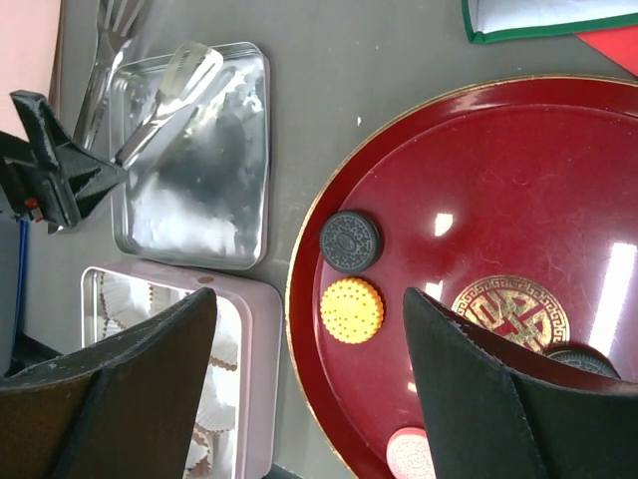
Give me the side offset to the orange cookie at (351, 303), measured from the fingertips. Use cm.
Right 2.7 centimeters.
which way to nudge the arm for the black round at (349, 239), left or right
Right.
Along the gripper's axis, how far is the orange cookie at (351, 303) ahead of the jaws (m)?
0.068 meters.
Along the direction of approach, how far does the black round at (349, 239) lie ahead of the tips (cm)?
9.9 centimeters.
